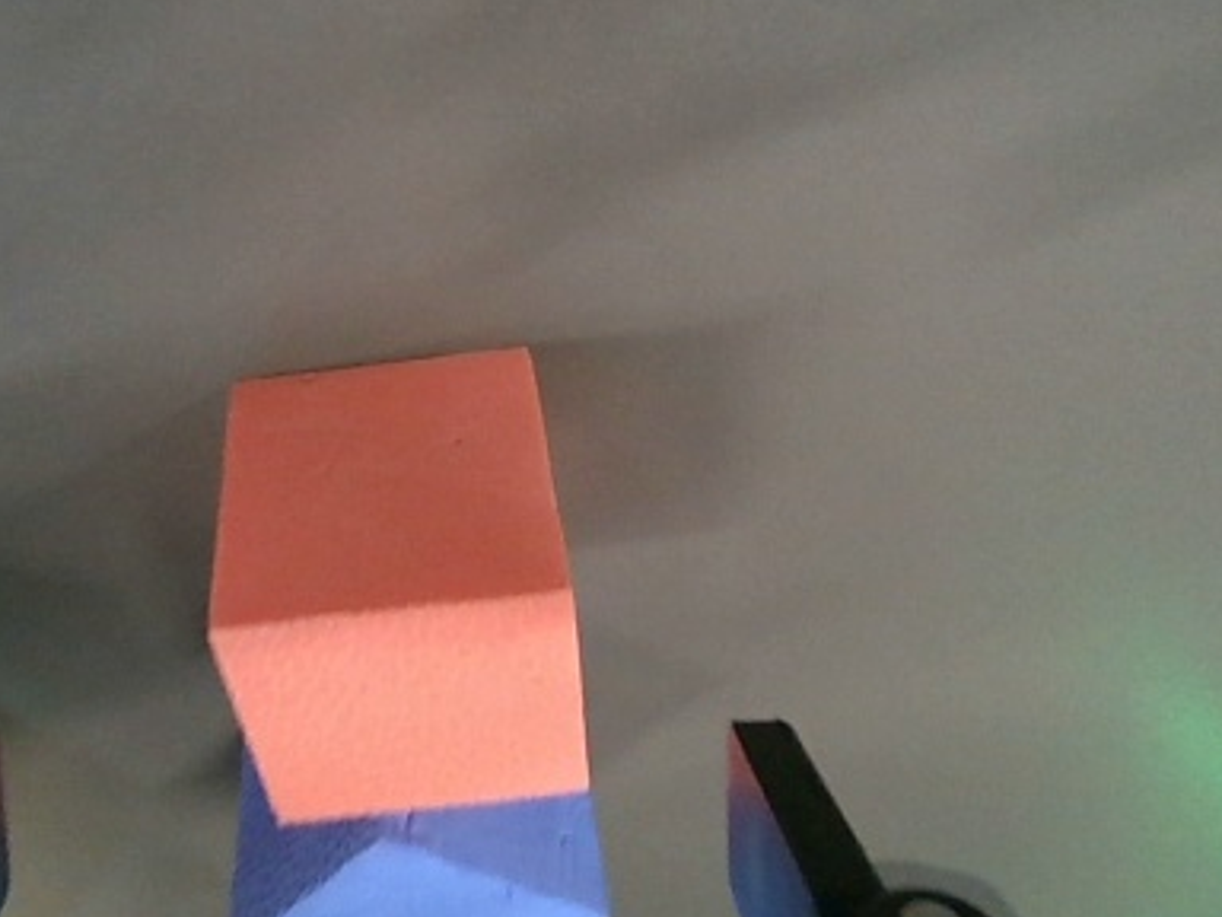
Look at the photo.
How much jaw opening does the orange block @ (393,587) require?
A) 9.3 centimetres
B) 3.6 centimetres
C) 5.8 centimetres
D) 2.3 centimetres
C) 5.8 centimetres
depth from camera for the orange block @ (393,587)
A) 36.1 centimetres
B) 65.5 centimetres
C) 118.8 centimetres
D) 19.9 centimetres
D) 19.9 centimetres
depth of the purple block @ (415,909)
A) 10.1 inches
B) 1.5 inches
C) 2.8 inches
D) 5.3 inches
A) 10.1 inches
